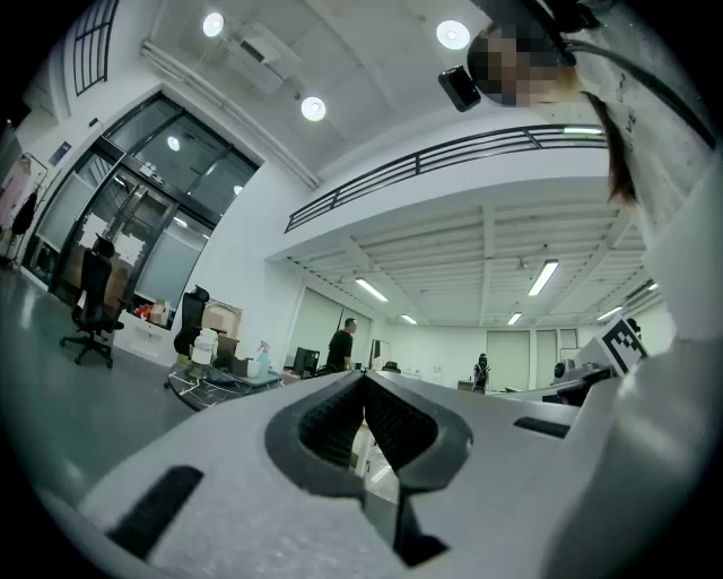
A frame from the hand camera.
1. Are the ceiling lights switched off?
No, the ceiling lights are on.
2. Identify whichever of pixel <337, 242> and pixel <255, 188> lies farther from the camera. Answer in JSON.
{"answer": "pixel <255, 188>"}
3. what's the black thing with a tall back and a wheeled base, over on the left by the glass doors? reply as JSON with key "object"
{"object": "office chair"}
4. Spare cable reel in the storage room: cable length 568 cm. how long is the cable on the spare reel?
568 cm
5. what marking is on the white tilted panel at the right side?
black and white blocky square marker
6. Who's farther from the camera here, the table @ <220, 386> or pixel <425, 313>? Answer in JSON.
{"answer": "pixel <425, 313>"}
